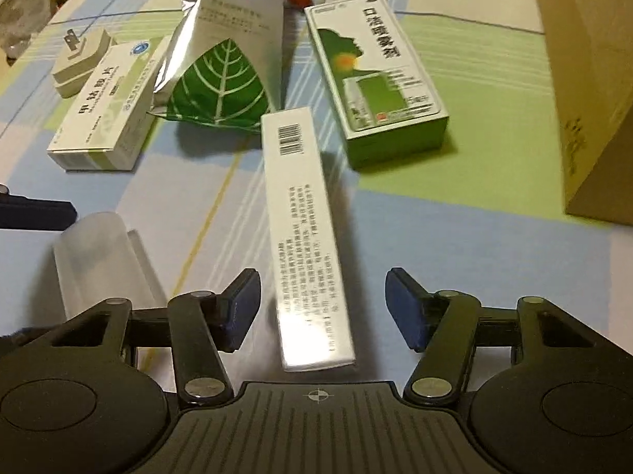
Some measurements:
**Question:** Let me know whether the white carton @ (314, 326) exceeds 1.2 cm in width.
1. Yes
2. No
**Answer:** 1

**Question:** Give me the depth of the green spray box.
1. 47.1 cm
2. 30.1 cm
3. 19.3 cm
**Answer:** 3

**Question:** Say the depth of the white carton @ (314, 326).
1. 12.8 cm
2. 7.7 cm
**Answer:** 1

**Question:** Based on this photo, what's the distance between the white carton @ (314, 326) and the green spray box @ (391, 113)?
1. 11.4 cm
2. 7.0 cm
3. 18.4 cm
**Answer:** 1

